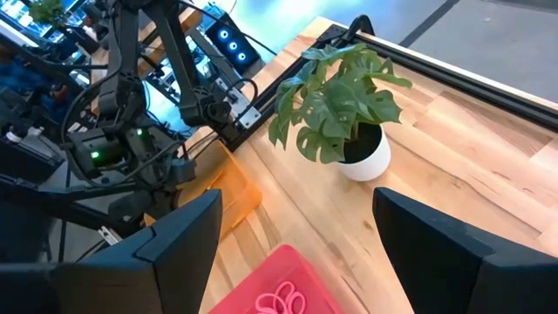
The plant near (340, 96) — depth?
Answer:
33.7 centimeters
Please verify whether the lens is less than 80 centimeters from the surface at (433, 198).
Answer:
Yes
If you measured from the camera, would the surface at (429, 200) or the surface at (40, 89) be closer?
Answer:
The surface at (429, 200)
